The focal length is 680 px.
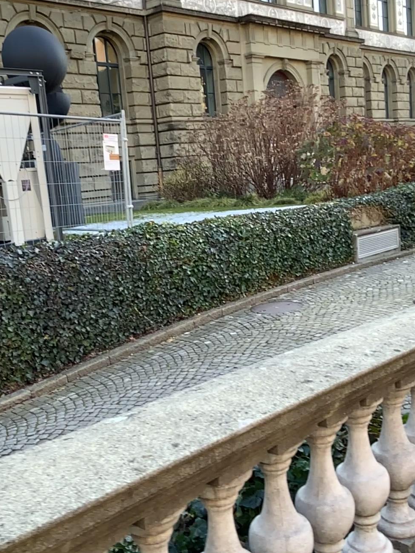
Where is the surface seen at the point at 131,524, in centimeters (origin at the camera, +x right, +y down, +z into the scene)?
(-18, 58, 161)

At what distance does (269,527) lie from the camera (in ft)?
6.68

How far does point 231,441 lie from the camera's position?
1.65 meters

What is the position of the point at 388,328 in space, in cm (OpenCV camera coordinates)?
(66, 19, 247)

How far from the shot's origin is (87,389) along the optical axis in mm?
1912

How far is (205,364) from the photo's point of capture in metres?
2.08

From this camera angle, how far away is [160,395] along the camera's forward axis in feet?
5.95

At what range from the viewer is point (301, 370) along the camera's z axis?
2004 millimetres

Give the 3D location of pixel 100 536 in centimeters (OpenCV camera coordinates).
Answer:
(-23, 56, 148)

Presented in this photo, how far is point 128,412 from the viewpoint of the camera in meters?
1.70

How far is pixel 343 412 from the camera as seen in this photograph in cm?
224

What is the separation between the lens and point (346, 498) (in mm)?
2311
